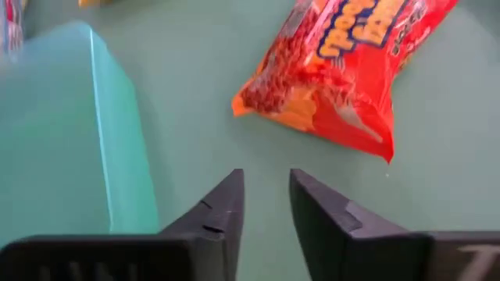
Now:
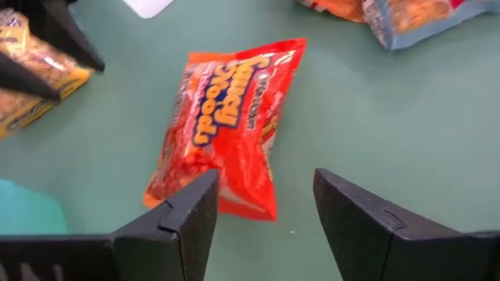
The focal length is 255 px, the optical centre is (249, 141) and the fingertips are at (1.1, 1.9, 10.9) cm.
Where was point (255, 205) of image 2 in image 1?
[375, 132]
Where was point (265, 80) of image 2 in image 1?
[422, 8]
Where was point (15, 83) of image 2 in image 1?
out of view
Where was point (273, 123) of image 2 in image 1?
[405, 61]
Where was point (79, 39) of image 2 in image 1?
out of view
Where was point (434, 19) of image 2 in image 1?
out of view
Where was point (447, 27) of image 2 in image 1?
out of view
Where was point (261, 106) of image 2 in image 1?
[408, 35]
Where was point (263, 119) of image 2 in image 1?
[404, 50]
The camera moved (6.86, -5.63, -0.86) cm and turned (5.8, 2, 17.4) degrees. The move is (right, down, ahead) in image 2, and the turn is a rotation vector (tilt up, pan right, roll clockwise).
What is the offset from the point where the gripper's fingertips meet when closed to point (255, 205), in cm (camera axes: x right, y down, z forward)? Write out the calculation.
Match in image 1: (375, 132)
Lens distortion: small
Corrected for the turn = (375, 132) rotated by (-5.8, -2, -17.4) degrees = (359, 122)
Shift in x = 359 - 255 = 104 px
Pixels from centre = 359 - 249 = 110 px
Depth = (focal length * move right - pixels from centre * move ahead) / shift = (255 * 6.86 - 110 * (-0.86)) / 104 = (1749.3 - (-94.6)) / 104 = 1843.9 / 104 = 17.7 cm
Right of the camera = (x - centre x) * depth / focal length = (255 - 249) * 17.7 / 255 = 0.4 cm
Down from the camera = (y - centre y) * depth / focal length = (205 - 141) * 17.7 / 255 = 4.4 cm
Offset = (right, down, depth) - fingertips = (0.4, 4.4, 17.7) - (1.1, 1.9, 10.9) = (-0.7, 2.5, 6.8) cm
Between the fingers? no
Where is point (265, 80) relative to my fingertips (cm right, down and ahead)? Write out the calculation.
Match in image 1: (422, 8)
Lens distortion: small
Corrected for the turn = (422, 8) rotated by (-5.8, -2, -17.4) degrees = (361, 1)
Shift in x = 361 - 265 = 96 px
Pixels from centre = 361 - 249 = 112 px
Depth = (focal length * move right - pixels from centre * move ahead) / shift = (255 * 6.86 - 112 * (-0.86)) / 96 = (1749.3 - (-96.32)) / 96 = 1845.62 / 96 = 19.2 cm
Right of the camera = (x - centre x) * depth / focal length = (265 - 249) * 19.2 / 255 = 1.2 cm
Down from the camera = (y - centre y) * depth / focal length = (80 - 141) * 19.2 / 255 = -4.6 cm
Offset = (right, down, depth) - fingertips = (1.2, -4.6, 19.2) - (1.1, 1.9, 10.9) = (0.1, -6.5, 8.3) cm
Between the fingers? no
